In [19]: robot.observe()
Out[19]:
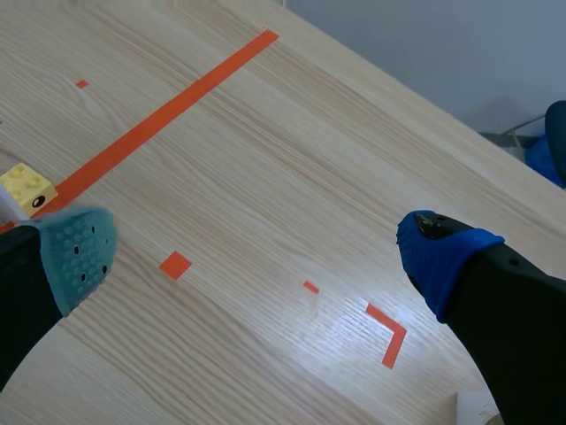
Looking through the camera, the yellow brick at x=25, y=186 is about 28 centimetres away.
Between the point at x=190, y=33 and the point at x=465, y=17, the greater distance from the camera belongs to the point at x=465, y=17.
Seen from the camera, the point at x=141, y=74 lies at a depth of 38 centimetres.
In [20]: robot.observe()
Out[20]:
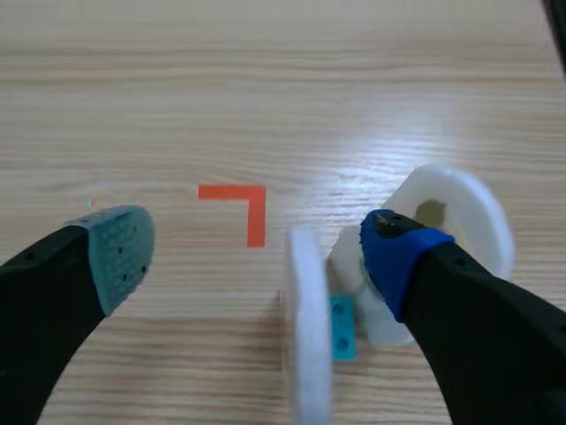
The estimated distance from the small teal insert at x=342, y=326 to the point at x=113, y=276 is 12 centimetres.
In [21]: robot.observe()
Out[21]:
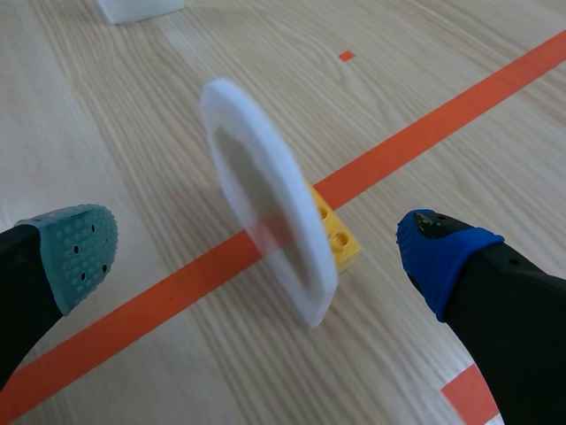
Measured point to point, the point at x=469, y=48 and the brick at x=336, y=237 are 18 centimetres apart.
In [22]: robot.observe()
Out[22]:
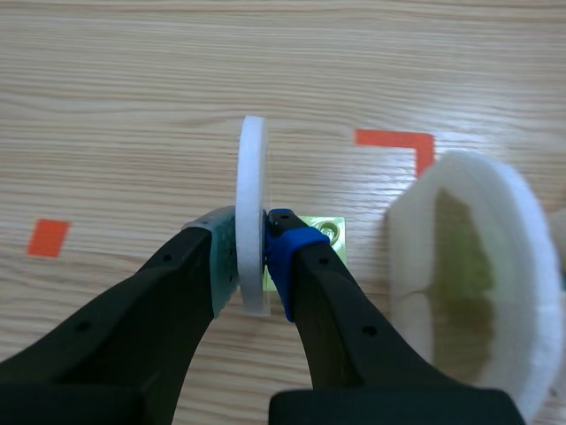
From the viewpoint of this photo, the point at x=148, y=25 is 23 centimetres away.
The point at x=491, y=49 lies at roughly 21 centimetres from the camera.
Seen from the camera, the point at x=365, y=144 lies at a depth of 20 centimetres.
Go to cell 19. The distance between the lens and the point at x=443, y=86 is 132 centimetres.
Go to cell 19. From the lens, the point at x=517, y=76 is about 124 centimetres away.
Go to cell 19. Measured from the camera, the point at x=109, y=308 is 27 centimetres away.
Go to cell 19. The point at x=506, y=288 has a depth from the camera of 7 centimetres.
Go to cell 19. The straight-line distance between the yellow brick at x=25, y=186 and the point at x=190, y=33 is 26 centimetres.
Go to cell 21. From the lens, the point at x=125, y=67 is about 26 centimetres away.
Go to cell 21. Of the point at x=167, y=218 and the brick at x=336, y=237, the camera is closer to the brick at x=336, y=237.
